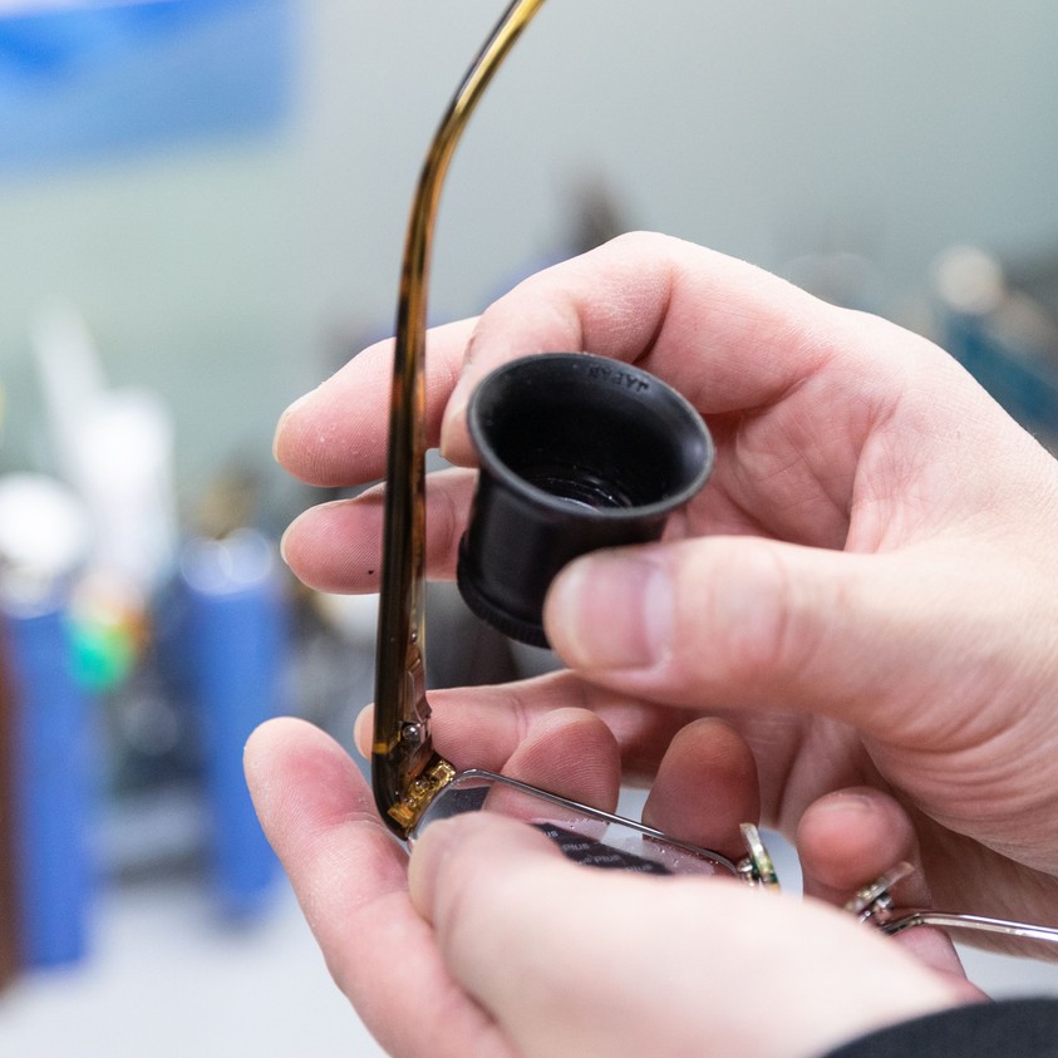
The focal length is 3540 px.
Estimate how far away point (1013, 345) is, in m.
0.926
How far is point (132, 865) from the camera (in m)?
0.907
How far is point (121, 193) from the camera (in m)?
0.867
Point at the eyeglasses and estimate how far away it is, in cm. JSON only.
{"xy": [672, 854], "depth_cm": 51.5}
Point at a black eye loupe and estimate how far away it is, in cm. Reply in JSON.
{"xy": [570, 475], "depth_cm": 49.3}
